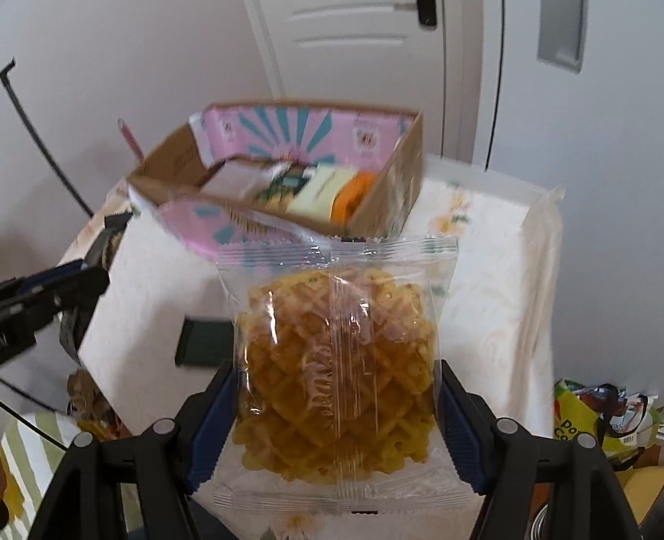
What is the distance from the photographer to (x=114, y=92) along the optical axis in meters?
0.66

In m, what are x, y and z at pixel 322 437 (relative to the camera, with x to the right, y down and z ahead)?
(-0.003, 0.056, 0.090)

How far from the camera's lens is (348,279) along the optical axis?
0.11 meters

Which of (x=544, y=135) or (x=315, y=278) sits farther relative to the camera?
(x=544, y=135)

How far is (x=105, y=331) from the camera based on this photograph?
29.3 cm

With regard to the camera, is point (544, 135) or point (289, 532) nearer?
point (289, 532)

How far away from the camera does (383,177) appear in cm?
20.1

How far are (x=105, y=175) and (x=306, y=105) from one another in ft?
2.82

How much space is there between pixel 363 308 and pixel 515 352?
179 millimetres

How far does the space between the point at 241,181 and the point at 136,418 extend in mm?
292

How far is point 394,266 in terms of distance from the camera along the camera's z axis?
0.11 meters

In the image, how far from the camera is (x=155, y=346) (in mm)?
268

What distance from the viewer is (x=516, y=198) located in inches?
11.17

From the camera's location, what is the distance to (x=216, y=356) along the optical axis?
0.24 metres

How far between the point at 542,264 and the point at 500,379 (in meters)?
0.10

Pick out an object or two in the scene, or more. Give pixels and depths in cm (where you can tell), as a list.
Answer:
- dark green packet [202,345]: 25.4 cm
- box [385,198]: 22.1 cm
- white door [361,26]

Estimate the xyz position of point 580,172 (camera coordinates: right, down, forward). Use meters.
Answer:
(0.276, -0.114, 0.239)

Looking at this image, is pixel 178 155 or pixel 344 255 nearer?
pixel 344 255
